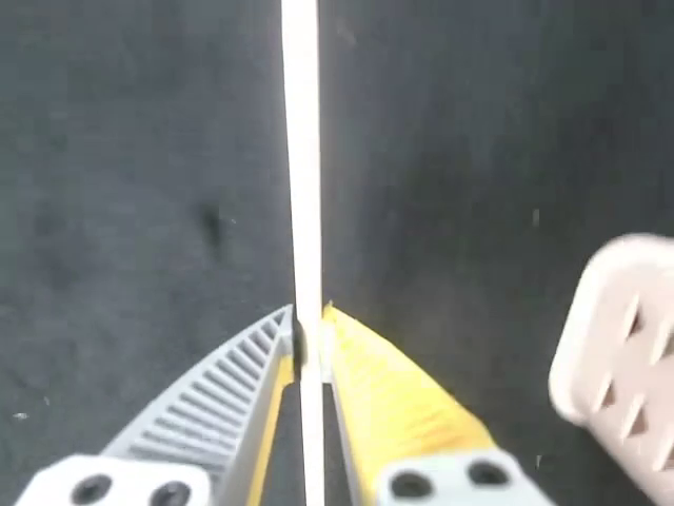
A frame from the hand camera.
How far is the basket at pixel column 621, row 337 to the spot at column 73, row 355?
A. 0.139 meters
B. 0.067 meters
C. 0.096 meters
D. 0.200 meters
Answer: D
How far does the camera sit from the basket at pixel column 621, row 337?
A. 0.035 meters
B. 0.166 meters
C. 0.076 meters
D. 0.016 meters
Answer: B
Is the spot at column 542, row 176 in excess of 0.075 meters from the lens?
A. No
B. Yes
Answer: B
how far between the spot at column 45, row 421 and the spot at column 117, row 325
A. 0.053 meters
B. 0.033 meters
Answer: A
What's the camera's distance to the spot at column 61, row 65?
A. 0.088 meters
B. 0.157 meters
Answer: B
